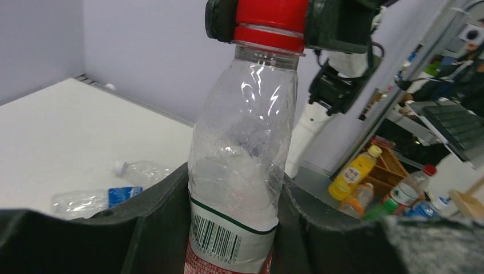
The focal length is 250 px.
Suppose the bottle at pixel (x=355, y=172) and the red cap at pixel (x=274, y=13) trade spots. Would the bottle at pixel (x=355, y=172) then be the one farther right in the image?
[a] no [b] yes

a

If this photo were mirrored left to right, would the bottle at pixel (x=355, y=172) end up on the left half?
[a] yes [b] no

a

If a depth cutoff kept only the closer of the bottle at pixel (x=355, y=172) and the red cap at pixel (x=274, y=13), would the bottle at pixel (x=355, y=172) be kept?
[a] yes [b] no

b

